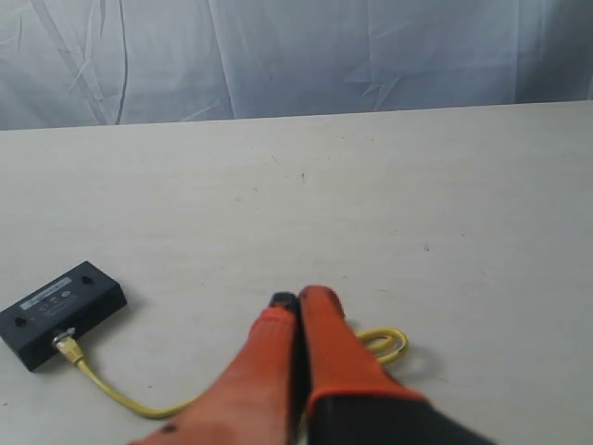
The surface at (57, 152) has a depth from the camera of 66.7cm.
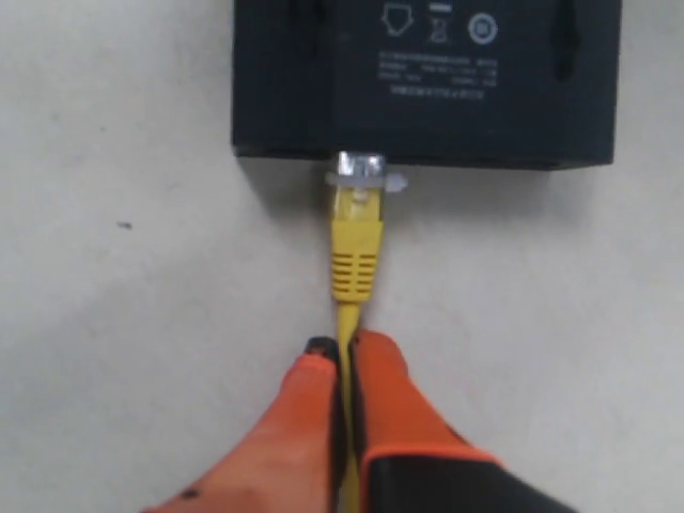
The surface at (324, 185) has a depth from the camera of 13.2cm.
